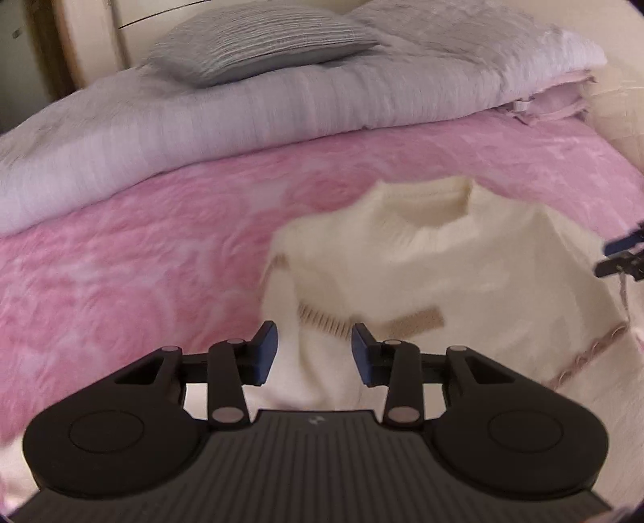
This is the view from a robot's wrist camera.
camera range to point x=272, y=132: 414 mm
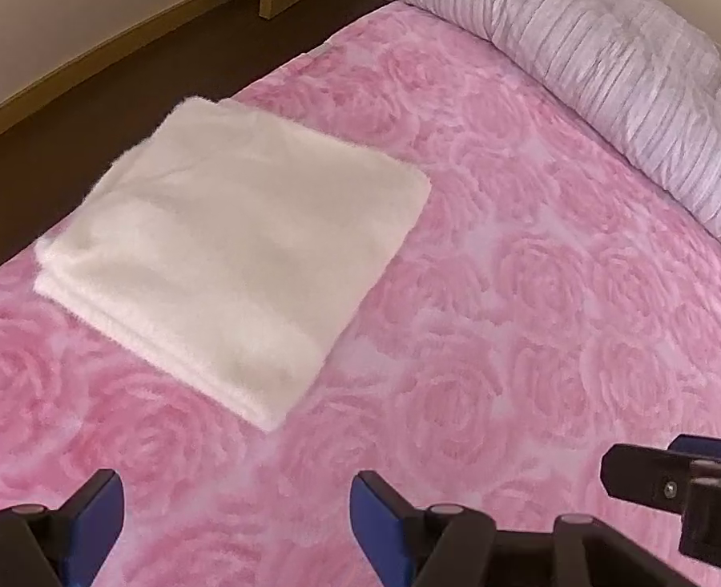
camera range to point x=97, y=3: 1336 mm
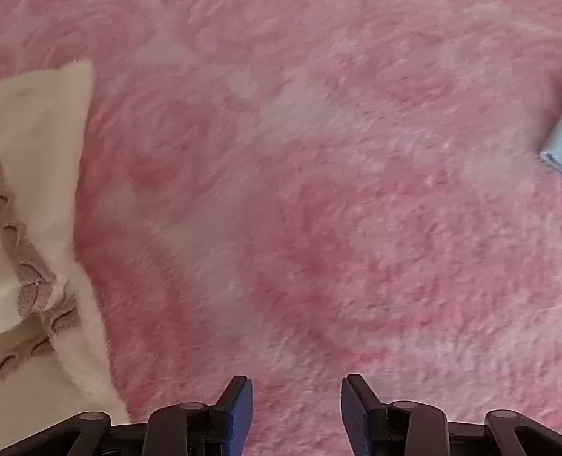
camera range to point x=412, y=66: 254 mm
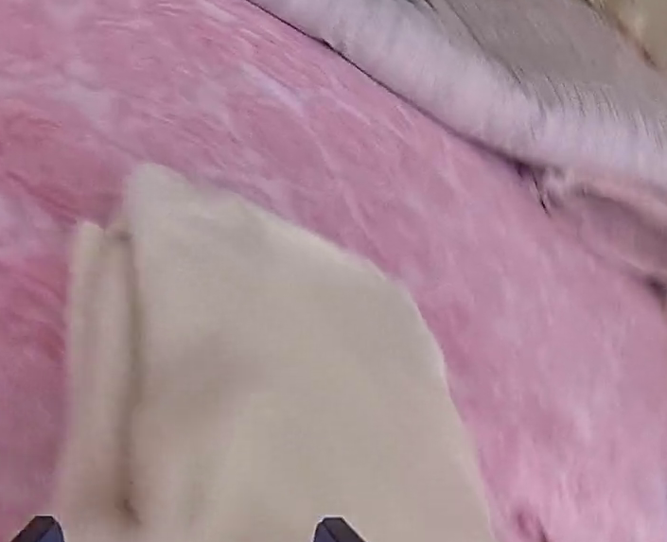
camera range to point x=501, y=137: 1033 mm
